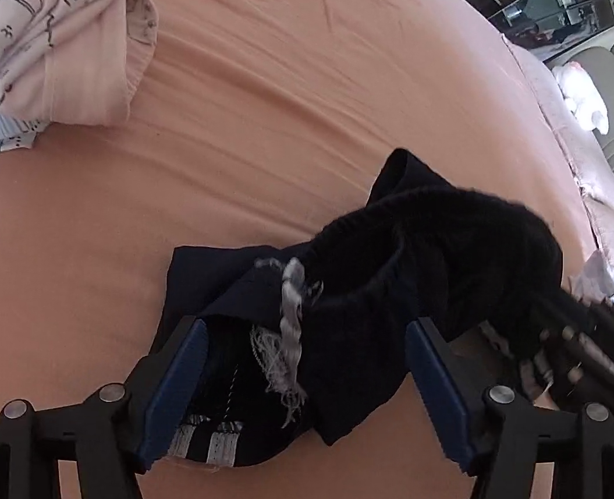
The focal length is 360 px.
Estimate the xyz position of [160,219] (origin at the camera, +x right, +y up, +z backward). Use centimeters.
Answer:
(-6.4, 1.3, -14.6)

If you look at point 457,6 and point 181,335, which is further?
point 457,6

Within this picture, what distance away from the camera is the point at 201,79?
0.613 ft

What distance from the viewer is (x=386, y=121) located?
0.277 metres

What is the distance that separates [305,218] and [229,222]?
0.147ft

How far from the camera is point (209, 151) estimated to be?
6.82 inches

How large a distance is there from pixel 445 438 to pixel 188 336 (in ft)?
0.240

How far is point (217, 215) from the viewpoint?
16.3 cm

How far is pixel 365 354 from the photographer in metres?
0.137

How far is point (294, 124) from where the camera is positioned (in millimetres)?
215

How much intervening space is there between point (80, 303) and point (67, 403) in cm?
3.9

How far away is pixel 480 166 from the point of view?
35.3 cm

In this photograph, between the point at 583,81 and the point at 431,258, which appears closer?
the point at 431,258

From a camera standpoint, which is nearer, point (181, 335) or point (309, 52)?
point (181, 335)

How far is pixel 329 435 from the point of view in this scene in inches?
5.49

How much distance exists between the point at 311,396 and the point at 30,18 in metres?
0.174

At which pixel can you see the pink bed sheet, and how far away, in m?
[252,62], 0.217 m

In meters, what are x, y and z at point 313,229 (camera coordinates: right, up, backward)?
(0.003, 0.011, -0.192)

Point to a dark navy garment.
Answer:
[369,283]
